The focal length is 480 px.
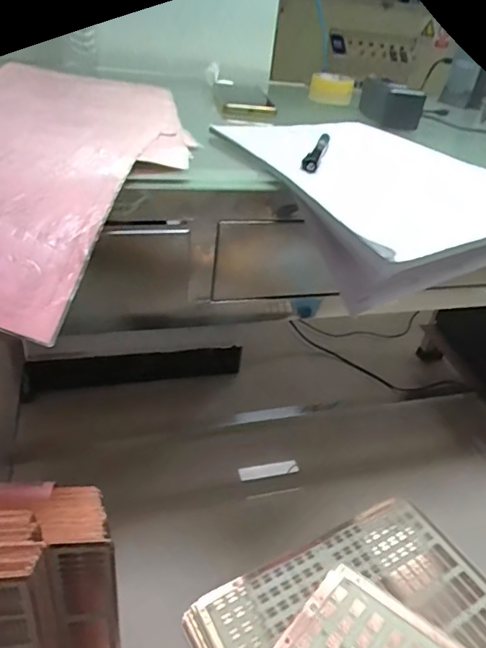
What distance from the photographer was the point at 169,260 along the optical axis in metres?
0.44

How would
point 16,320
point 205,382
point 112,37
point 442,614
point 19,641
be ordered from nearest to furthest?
point 16,320 → point 442,614 → point 19,641 → point 112,37 → point 205,382

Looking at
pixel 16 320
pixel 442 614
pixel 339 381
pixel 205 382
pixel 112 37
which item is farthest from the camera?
pixel 339 381

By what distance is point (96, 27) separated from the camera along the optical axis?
0.81 metres

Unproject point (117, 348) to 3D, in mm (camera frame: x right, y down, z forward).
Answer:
(-310, 61, 1192)

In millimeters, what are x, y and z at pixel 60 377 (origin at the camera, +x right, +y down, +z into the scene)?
(-441, 130, 1172)

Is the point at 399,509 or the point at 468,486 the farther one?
the point at 468,486

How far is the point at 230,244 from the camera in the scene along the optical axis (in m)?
0.47

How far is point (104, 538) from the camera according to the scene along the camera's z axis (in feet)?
1.67

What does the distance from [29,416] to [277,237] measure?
89.8cm

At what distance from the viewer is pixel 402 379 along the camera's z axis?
5.047 ft

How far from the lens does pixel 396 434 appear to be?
1.18 meters

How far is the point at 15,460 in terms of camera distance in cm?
92.4

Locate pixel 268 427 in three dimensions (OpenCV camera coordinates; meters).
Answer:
(0.059, 0.237, 1.108)

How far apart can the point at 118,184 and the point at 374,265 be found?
21.3 centimetres

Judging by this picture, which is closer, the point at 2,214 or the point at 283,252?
the point at 2,214

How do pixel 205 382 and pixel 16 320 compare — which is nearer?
pixel 16 320

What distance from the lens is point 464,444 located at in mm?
1188

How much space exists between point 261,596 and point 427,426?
0.91m

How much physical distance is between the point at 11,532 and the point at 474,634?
0.41 metres

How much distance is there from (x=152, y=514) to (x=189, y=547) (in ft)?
0.33

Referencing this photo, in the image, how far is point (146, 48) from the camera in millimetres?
1057

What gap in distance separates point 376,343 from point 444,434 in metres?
0.36
